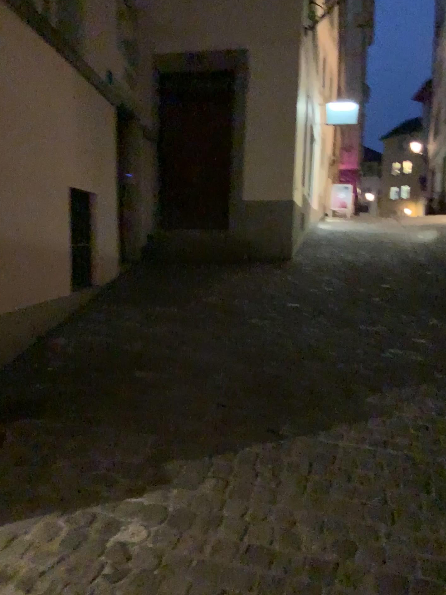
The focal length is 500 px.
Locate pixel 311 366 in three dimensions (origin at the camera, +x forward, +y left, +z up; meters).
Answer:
(3.29, -0.59, -0.45)

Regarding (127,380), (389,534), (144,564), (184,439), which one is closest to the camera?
(144,564)

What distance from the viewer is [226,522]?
73.3 inches

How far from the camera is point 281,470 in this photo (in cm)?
216

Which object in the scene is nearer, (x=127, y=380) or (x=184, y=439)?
(x=184, y=439)

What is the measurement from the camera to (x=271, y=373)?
3175mm

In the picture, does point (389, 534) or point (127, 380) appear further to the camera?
point (127, 380)

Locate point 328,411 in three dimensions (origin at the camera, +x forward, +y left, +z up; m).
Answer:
(2.69, -0.57, -0.61)

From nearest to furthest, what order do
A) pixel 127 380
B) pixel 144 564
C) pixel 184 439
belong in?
pixel 144 564
pixel 184 439
pixel 127 380

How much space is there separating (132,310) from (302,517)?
2.93m

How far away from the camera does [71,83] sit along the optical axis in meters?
4.56

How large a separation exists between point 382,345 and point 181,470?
208 cm

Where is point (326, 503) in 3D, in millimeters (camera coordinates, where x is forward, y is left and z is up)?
(1954, -402, -804)

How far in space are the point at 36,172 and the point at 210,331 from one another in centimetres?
182

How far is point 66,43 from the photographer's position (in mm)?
4289

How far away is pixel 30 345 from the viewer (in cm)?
361

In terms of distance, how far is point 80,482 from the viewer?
6.80ft

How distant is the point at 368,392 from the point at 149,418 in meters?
1.27

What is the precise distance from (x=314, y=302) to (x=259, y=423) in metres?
2.42

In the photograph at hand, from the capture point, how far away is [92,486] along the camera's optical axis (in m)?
2.04

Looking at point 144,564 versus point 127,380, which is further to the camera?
point 127,380

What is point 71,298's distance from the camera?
4761 mm

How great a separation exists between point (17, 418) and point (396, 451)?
1.90 meters
